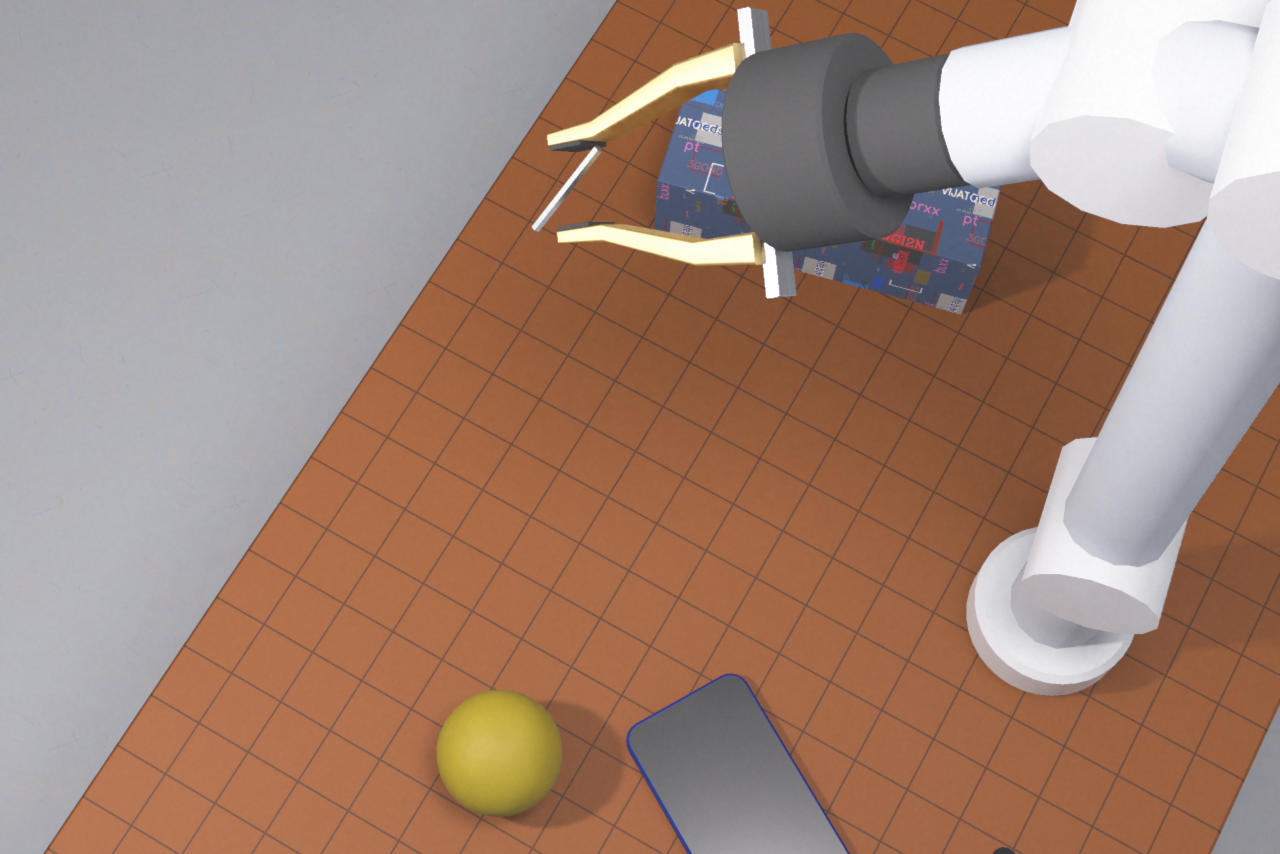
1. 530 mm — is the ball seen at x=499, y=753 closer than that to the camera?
No
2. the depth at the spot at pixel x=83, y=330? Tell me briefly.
It's 1845 mm away.
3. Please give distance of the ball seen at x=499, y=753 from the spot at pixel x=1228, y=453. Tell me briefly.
Estimated: 408 mm.
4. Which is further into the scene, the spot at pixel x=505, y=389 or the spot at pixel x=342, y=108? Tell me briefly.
The spot at pixel x=342, y=108 lies farther out.
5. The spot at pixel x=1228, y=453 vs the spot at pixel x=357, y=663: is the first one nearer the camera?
Yes
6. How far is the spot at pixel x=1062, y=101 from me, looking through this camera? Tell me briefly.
Approximately 684 mm.
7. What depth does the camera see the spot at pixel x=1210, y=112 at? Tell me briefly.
Estimated at 644 mm.
